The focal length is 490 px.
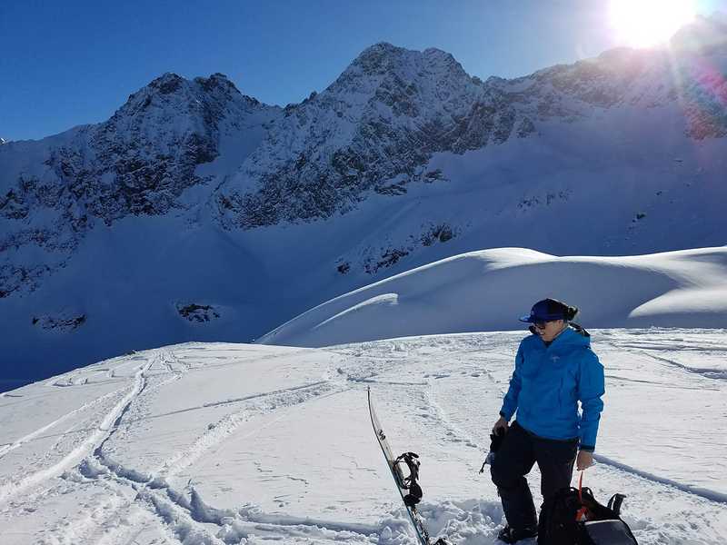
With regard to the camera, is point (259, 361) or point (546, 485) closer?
point (546, 485)

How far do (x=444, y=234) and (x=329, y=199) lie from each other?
23.0m

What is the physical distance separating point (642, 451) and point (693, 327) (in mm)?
14000

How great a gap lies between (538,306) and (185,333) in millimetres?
63494

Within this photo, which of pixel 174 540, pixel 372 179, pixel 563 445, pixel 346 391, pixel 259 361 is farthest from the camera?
pixel 372 179

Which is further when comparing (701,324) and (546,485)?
(701,324)

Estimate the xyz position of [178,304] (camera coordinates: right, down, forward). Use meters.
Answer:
(-24.74, 4.32, 65.44)

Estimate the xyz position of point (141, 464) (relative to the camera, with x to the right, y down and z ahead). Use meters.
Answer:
(-2.93, 2.54, 6.46)

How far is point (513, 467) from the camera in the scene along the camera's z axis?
3.64 meters

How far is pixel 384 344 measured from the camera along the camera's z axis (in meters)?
16.5

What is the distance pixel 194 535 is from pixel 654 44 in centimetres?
9107

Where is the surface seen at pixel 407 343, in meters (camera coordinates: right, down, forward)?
(1.45, 2.34, 16.08)

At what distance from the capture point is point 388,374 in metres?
11.5

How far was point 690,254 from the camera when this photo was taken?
24.5 meters

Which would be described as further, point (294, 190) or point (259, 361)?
point (294, 190)

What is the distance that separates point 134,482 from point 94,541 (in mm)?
1424

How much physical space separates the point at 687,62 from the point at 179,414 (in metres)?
82.1

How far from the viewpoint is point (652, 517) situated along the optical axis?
13.0 feet

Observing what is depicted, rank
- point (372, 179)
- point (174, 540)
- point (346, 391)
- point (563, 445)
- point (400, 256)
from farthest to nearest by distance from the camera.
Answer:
point (372, 179)
point (400, 256)
point (346, 391)
point (174, 540)
point (563, 445)

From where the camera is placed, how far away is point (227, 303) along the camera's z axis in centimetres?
6531

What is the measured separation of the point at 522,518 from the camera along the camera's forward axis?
368cm

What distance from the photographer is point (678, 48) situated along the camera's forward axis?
234 ft

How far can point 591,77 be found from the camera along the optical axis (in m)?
75.9
